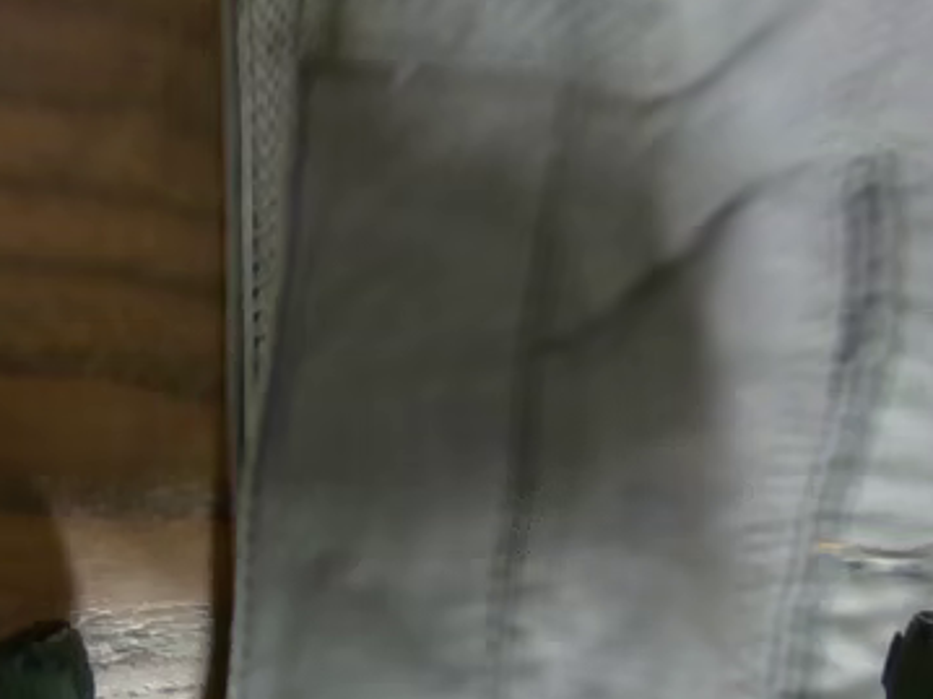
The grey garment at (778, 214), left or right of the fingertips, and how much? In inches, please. 2 to the right
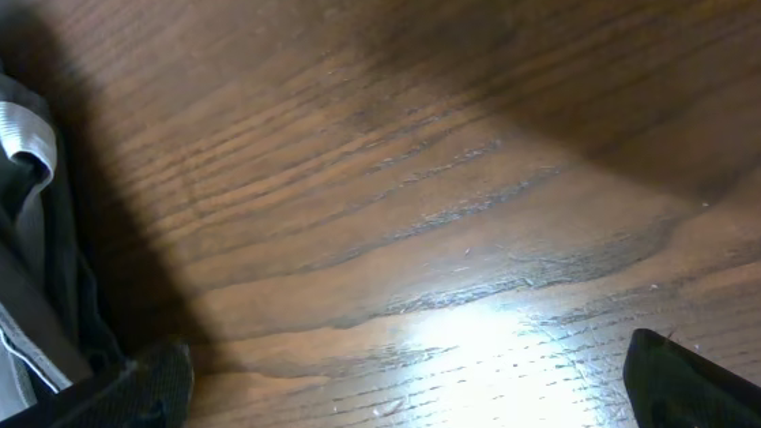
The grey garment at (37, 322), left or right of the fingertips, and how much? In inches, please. 5 to the left
